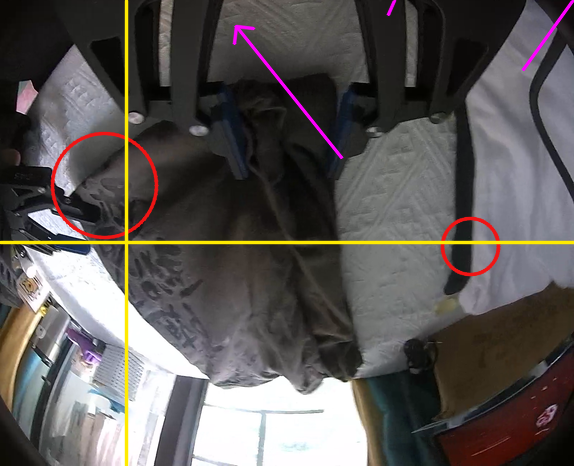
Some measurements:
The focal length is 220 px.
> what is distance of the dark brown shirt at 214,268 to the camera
Roughly 142 mm from the viewpoint.
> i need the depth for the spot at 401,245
It's roughly 162 mm from the lens.
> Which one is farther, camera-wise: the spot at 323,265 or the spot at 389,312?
The spot at 389,312 is further away.
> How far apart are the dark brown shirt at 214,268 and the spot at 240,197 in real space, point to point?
Roughly 53 mm.
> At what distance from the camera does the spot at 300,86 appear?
Somewhere near 100 mm.
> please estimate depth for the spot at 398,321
I'd estimate 218 mm.
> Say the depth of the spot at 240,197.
Its depth is about 124 mm.
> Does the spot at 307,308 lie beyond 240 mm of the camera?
No
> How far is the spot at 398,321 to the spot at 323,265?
It comes to 156 mm.
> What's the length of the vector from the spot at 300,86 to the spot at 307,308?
approx 157 mm
